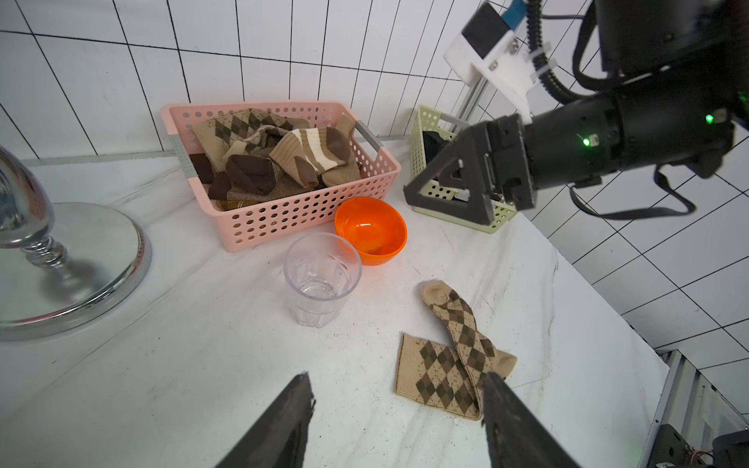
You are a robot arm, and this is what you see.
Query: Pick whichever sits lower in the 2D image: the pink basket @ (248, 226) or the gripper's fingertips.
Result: the gripper's fingertips
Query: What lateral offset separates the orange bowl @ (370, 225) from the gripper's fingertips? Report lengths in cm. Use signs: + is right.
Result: -2.6
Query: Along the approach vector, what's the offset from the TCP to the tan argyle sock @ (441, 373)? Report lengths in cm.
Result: 16.9
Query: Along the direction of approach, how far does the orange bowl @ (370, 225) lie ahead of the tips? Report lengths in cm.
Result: 33.2
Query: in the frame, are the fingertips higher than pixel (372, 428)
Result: yes
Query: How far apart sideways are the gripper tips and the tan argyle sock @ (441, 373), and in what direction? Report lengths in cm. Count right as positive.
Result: +7.1
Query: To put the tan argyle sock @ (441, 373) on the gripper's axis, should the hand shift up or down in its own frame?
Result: down
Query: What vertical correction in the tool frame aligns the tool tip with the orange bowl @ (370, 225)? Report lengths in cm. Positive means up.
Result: -9.5
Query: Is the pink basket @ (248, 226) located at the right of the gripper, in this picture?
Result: no
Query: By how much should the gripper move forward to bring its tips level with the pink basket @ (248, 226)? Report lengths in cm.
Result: 23.9
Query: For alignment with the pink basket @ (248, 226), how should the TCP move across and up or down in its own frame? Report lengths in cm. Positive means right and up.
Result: -17.6, -5.4
